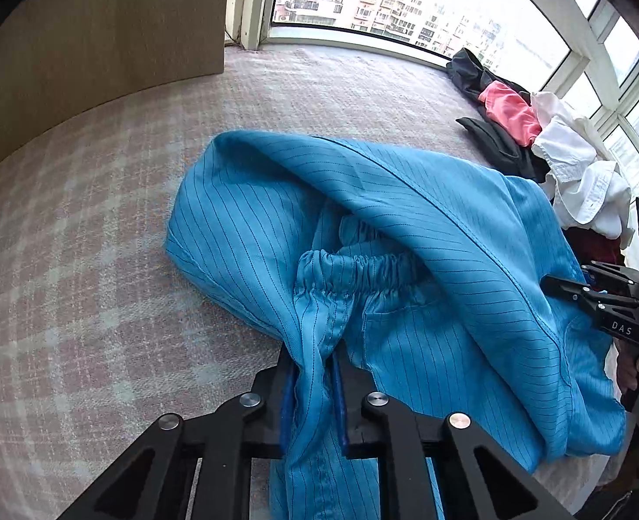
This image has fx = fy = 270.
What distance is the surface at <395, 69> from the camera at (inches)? Approximately 12.8 inches
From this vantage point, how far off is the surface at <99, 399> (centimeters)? Approximately 9.2 centimeters
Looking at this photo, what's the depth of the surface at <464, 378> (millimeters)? Approximately 109 millimeters
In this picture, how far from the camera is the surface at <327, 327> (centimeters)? Approximately 10.2 centimeters
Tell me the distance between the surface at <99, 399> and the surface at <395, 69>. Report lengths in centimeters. Approximately 49.2 centimeters
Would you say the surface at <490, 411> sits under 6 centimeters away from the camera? No
